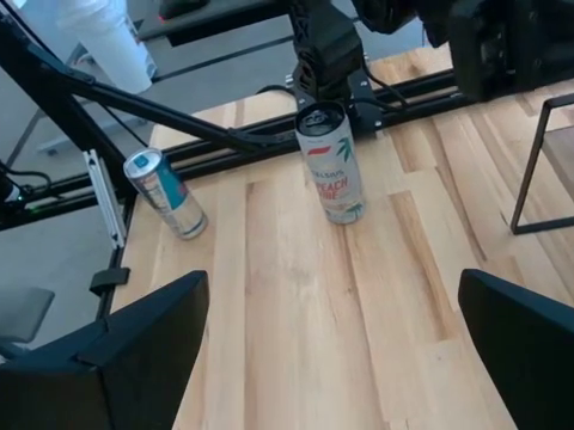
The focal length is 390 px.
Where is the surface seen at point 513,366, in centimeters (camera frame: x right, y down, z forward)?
(5.0, 3.3, 8.2)

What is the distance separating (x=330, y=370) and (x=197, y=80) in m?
2.464

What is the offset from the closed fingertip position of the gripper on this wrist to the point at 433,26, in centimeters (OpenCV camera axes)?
(10.4, -17.1, 19.8)

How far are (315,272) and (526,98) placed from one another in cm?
39.7

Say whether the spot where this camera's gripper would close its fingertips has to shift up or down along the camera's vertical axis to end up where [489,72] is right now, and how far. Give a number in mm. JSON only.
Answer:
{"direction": "up", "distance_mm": 96}

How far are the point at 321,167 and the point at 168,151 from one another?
363mm

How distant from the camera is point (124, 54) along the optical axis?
246.8cm

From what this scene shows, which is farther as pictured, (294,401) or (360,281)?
(360,281)

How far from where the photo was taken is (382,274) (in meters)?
0.444

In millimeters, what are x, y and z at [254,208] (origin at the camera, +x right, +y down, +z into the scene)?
(-47, -10, 567)

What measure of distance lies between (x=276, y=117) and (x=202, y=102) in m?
1.852

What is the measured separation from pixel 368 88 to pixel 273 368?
43.7 centimetres

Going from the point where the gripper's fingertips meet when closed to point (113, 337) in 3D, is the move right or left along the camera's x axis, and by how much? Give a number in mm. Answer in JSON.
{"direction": "left", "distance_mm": 45}

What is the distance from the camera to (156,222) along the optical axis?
2.004ft

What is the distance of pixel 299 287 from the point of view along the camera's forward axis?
18.37 inches

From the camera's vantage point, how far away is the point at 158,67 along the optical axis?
2850mm

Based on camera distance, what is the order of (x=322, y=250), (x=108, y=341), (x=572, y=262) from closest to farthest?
1. (x=108, y=341)
2. (x=572, y=262)
3. (x=322, y=250)

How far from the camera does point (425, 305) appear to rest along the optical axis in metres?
0.408

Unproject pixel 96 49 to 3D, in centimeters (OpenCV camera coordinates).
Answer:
(-117.0, -101.9, 241.4)

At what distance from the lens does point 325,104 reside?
16.18 inches

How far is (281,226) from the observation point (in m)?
0.531

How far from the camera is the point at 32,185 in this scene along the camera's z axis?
737 millimetres

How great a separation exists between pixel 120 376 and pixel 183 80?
2.800m

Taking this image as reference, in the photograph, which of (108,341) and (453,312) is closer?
(108,341)

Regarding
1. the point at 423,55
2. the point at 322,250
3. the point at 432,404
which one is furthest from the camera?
the point at 423,55

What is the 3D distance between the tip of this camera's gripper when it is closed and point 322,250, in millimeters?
382

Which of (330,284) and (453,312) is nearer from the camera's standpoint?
(453,312)
